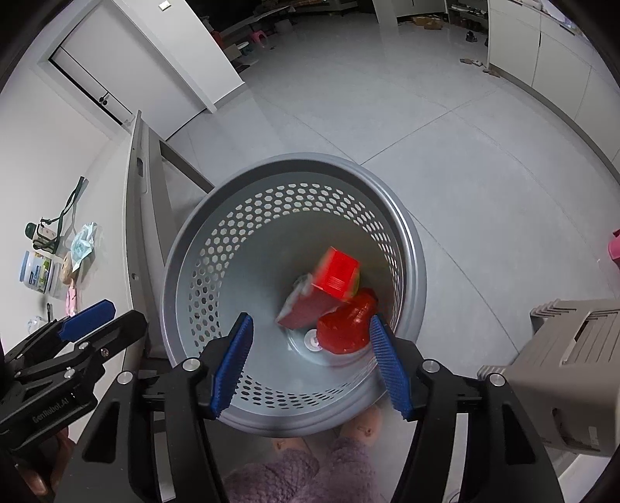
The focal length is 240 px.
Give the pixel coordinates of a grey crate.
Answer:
(574, 372)

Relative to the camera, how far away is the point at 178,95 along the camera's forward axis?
166.3 cm

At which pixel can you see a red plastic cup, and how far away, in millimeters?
(349, 325), 299 millimeters

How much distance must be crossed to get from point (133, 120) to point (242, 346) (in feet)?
3.268

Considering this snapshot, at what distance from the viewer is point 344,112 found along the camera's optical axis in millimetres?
1235

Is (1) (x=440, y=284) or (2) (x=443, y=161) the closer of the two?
(1) (x=440, y=284)

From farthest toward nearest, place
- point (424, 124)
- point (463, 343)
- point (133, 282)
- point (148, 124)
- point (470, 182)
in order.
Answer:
point (148, 124) → point (424, 124) → point (470, 182) → point (463, 343) → point (133, 282)

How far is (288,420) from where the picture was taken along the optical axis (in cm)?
15.2

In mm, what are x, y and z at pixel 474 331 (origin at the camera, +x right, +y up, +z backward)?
(593, -244, -690)

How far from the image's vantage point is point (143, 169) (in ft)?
1.574

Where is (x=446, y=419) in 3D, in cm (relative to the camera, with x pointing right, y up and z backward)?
(4.1, -4.6, -5.1)

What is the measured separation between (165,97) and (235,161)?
1400 mm

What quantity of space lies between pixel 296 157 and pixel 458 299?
0.801m

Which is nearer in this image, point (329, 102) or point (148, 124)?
point (329, 102)

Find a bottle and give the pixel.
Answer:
(39, 273)

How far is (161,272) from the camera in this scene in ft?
1.035

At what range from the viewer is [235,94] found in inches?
71.38

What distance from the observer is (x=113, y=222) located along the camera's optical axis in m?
0.304

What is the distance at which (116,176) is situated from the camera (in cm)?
38.8

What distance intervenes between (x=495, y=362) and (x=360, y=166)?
88.3 centimetres
